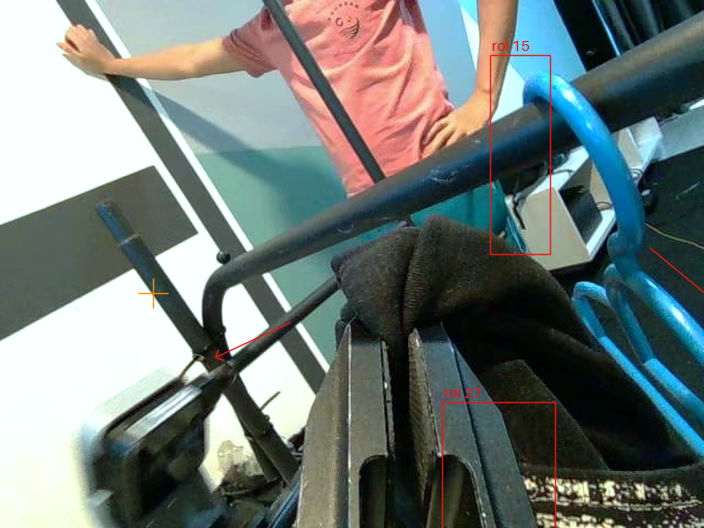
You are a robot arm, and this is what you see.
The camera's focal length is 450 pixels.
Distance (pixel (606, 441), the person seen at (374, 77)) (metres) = 0.95
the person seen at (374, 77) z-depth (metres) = 0.95
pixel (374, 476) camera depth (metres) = 0.06
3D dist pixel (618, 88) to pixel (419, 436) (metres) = 0.09
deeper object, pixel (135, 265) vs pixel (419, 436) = pixel (135, 265)
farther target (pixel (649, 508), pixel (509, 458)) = pixel (649, 508)
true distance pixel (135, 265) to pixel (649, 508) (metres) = 0.37
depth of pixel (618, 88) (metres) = 0.11
